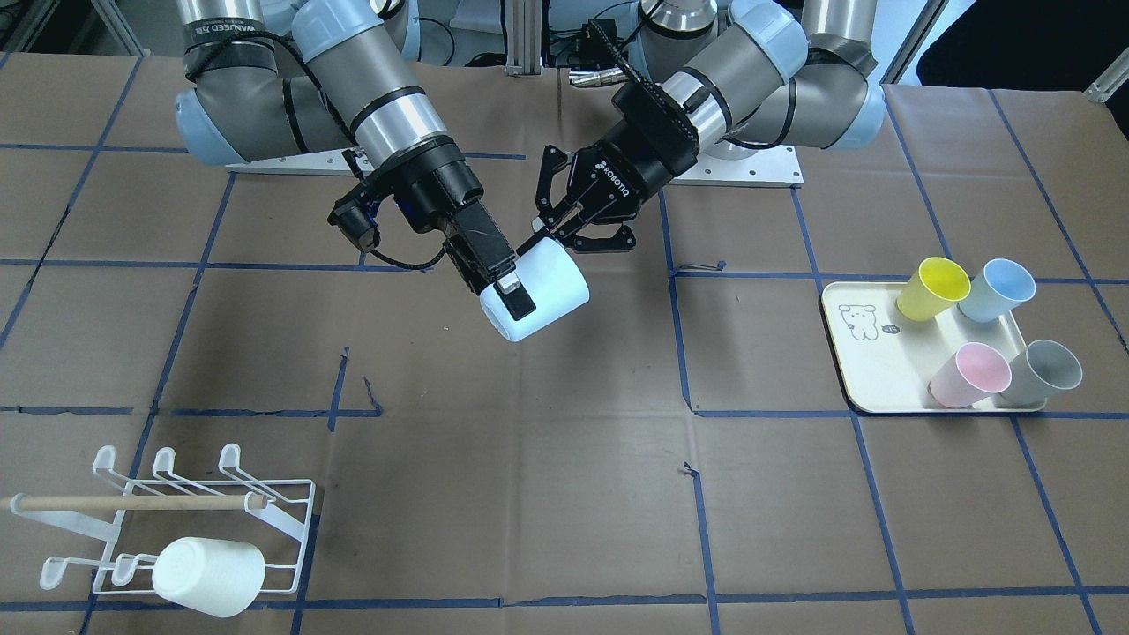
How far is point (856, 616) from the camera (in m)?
0.74
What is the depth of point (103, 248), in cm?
95.5
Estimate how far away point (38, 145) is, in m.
1.05
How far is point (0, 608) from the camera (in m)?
0.70
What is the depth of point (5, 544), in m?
0.74
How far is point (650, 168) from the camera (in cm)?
56.4
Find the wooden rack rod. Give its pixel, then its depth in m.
(243, 500), 0.607 m
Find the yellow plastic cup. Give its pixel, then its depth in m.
(940, 284), 0.938 m
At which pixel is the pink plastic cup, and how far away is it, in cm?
(976, 373), 87.4 cm
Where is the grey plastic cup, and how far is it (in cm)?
(1047, 366), 87.8 cm
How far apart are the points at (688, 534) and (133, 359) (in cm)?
80.0
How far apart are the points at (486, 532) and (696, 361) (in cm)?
38.3
